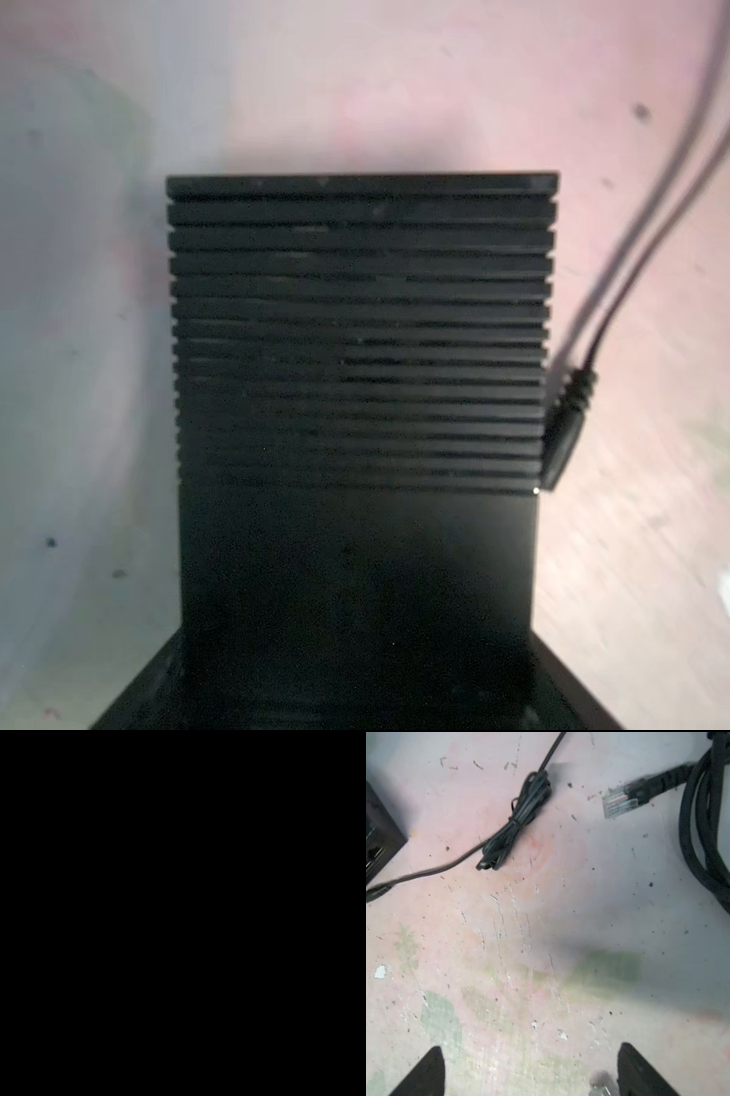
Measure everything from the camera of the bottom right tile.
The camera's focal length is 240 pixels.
For the jaws to point directly at the bundled hank at 522,806, the camera frame direction is up.
The image puts the bundled hank at 522,806 at a depth of 142 millimeters.
The lateral move that lines the hand up with the bundled hank at 522,806 is 1 millimeter left.
